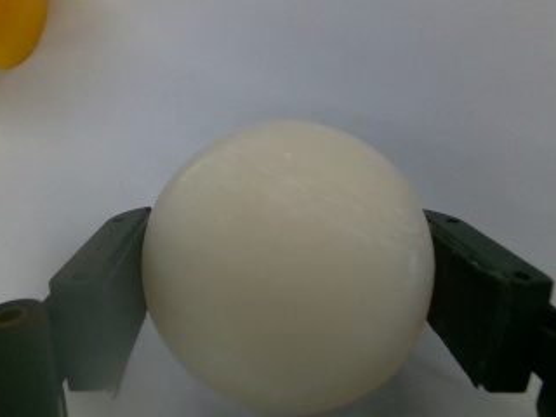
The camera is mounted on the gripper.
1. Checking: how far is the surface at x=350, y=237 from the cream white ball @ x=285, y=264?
14 millimeters
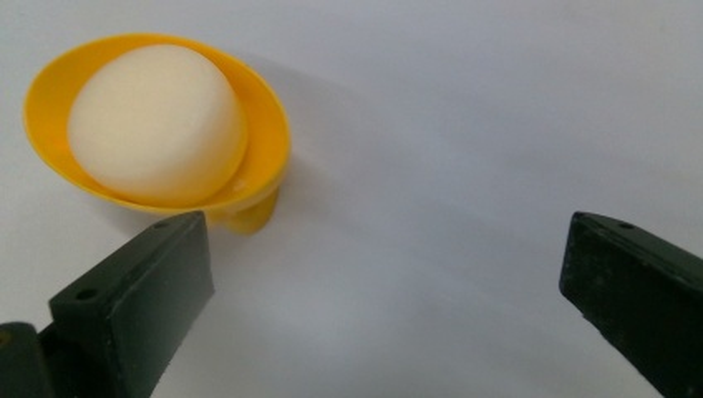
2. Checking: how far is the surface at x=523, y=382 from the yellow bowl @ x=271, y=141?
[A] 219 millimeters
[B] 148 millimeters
B
